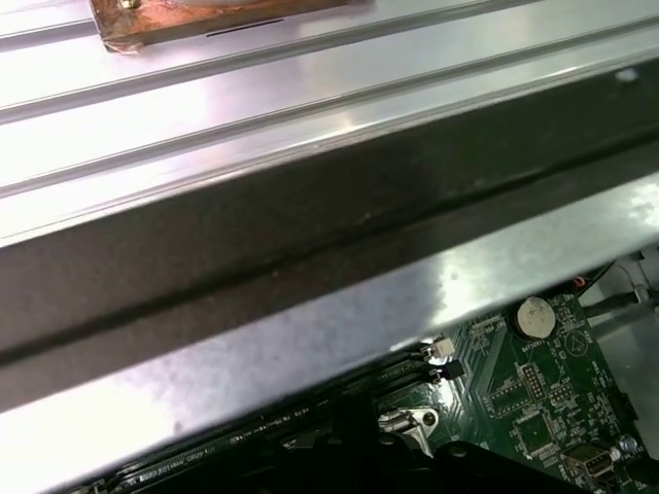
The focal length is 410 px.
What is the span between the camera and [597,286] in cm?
22.7

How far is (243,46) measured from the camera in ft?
0.74

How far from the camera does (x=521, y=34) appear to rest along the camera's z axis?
0.814 ft

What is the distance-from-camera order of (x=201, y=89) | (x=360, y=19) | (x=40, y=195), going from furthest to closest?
(x=360, y=19) → (x=201, y=89) → (x=40, y=195)

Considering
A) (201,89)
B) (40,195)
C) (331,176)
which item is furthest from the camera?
(201,89)

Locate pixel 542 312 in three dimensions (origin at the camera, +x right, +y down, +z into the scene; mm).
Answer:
(103, 29, 194)

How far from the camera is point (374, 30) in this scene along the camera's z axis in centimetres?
23.6

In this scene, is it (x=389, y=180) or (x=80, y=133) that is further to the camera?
(x=80, y=133)

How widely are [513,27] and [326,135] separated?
5.51 inches

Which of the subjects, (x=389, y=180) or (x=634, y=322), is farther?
(x=634, y=322)

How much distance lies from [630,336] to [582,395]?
0.06m

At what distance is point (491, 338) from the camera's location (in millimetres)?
195

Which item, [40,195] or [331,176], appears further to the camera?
[40,195]

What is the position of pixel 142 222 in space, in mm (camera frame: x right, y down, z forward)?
(-15, -2, 32)

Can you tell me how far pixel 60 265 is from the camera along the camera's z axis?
31 millimetres

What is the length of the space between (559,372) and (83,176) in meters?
0.25

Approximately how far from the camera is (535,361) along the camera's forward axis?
7.71 inches

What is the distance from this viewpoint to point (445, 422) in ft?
0.60

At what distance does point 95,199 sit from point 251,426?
0.13m

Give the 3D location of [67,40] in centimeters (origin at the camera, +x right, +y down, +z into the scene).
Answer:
(-13.7, -11.1, 21.1)

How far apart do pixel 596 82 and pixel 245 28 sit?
231 millimetres

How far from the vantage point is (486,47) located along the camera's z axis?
0.24 meters

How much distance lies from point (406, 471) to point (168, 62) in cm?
22.3
